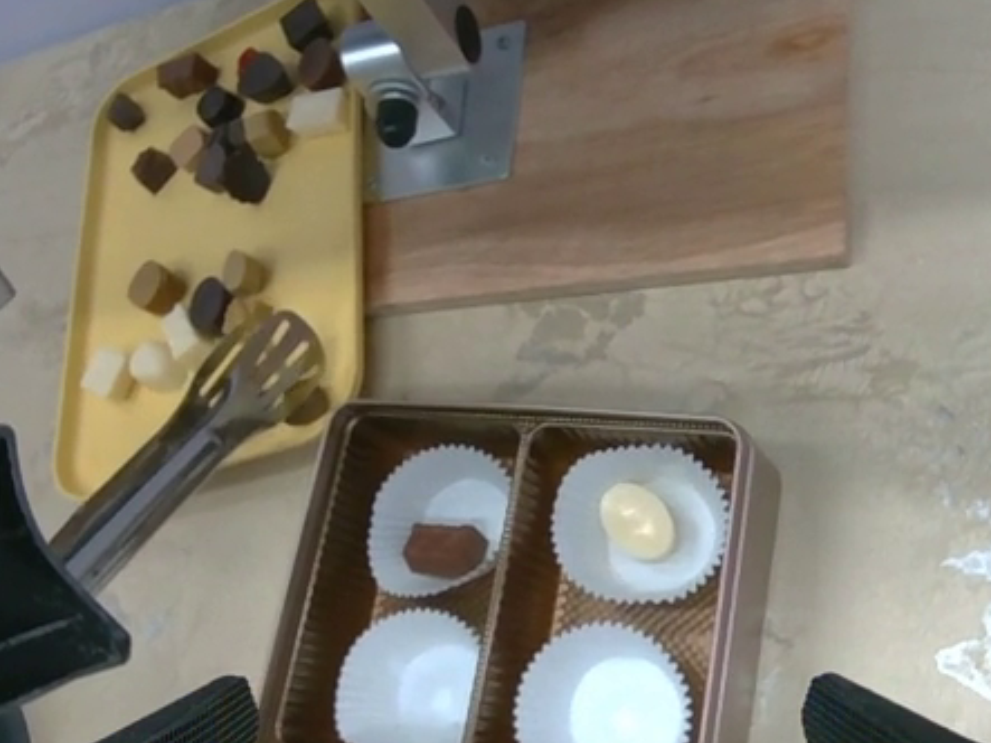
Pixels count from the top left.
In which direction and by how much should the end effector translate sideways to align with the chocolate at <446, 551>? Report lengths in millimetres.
41 mm to the left.
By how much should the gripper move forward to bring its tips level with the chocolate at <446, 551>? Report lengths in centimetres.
Approximately 21.8 cm.
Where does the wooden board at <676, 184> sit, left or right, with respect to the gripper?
Right.
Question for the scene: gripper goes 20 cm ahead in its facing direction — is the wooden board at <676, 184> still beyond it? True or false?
True.
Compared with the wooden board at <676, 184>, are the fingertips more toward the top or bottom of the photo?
Bottom.
